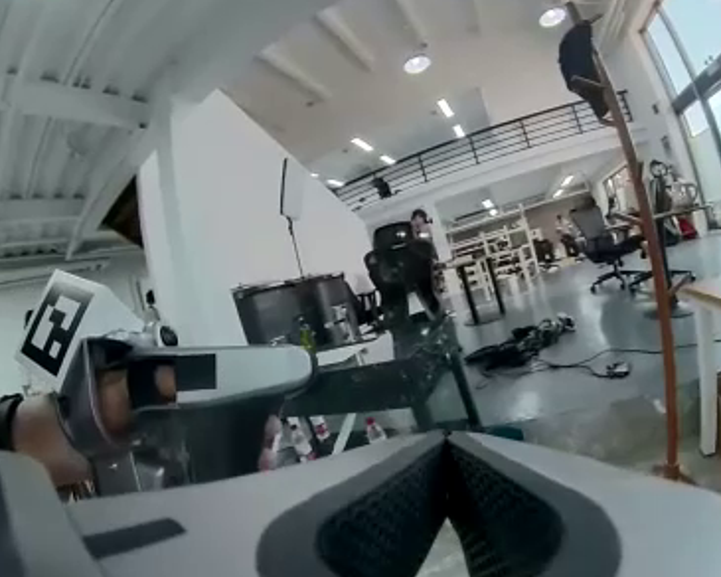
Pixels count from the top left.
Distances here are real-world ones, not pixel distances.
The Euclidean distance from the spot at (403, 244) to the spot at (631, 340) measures 166 centimetres.
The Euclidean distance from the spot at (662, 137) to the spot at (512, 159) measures 319 centimetres.
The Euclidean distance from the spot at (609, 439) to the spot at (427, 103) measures 691 centimetres.
